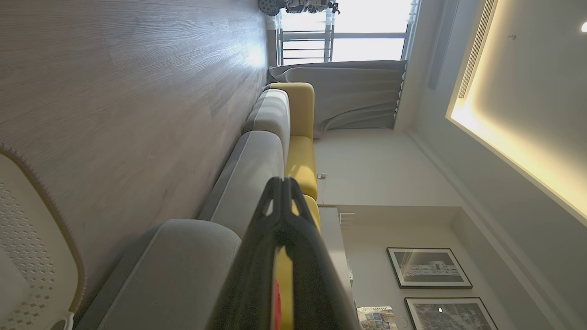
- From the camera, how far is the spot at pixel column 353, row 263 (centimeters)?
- 230 cm
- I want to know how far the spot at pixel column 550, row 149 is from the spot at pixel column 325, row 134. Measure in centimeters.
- 261 cm
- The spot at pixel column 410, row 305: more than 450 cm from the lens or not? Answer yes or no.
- No
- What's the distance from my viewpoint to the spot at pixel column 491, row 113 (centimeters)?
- 287 cm
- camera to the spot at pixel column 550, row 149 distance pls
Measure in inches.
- 86 in
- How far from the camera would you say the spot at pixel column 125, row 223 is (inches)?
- 27 in
